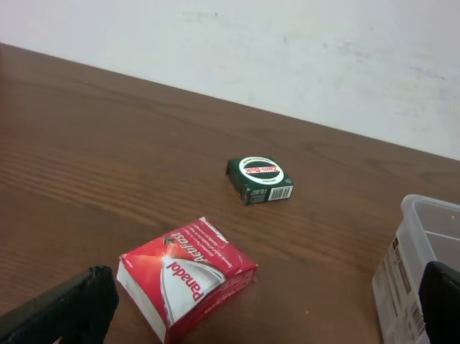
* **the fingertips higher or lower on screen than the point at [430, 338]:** higher
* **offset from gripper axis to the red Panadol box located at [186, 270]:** left by 5.5 cm, then down by 10.4 cm
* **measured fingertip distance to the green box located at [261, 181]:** 28.0 cm
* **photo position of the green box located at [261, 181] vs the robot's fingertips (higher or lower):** higher
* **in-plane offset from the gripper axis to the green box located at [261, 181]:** right by 0.2 cm, then down by 10.8 cm
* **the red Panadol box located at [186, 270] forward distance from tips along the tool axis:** 11.1 cm
